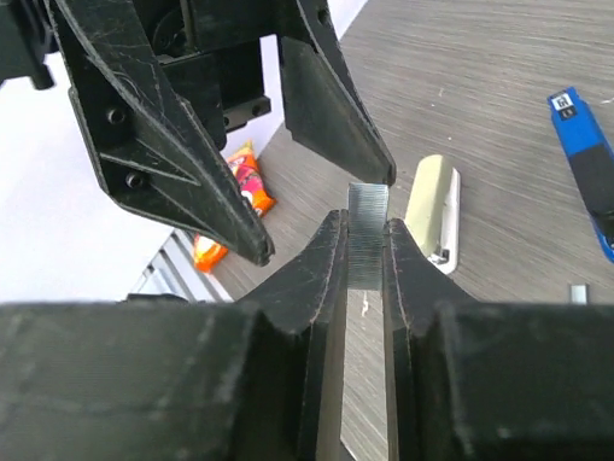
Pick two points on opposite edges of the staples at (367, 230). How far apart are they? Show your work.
Physical size: about 3.4 cm
Edge pixels: (367, 184), (367, 290)
Size in pixels = 290 - 184 = 106 px
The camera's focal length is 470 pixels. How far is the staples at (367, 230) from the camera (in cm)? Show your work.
Distance from the camera = focal length * physical size / size in pixels = 470 * 3.4 / 106 = 15.1 cm
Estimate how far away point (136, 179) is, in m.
0.19
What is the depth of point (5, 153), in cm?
56.0
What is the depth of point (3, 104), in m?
0.54
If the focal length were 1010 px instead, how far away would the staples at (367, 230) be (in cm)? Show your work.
Distance from the camera = focal length * physical size / size in pixels = 1010 * 3.4 / 106 = 32.4 cm
